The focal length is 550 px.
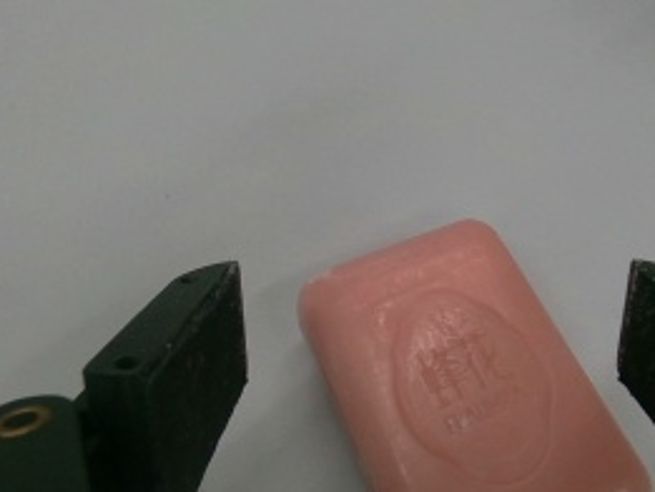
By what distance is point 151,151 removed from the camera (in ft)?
0.592

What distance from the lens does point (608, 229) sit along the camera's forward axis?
159 mm

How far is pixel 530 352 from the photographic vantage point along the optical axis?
113 millimetres

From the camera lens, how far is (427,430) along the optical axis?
106 millimetres

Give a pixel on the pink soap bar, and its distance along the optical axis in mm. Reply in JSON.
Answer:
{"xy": [473, 387], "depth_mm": 110}

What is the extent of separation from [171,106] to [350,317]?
0.360 feet

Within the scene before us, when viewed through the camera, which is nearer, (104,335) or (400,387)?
(400,387)

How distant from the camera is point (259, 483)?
129 mm

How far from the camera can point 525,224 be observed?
0.528ft

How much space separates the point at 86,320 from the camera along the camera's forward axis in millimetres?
153

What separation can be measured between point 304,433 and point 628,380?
0.076m

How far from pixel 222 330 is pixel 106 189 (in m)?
0.104

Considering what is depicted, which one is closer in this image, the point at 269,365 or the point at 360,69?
the point at 269,365

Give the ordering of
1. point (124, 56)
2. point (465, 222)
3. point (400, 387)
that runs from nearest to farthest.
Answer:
point (400, 387)
point (465, 222)
point (124, 56)

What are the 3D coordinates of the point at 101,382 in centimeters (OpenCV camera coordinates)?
(-2.7, 1.7, 6.8)

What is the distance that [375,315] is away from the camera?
119 millimetres

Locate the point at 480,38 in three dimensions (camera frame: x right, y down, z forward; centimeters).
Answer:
(5.7, -7.7, 20.1)
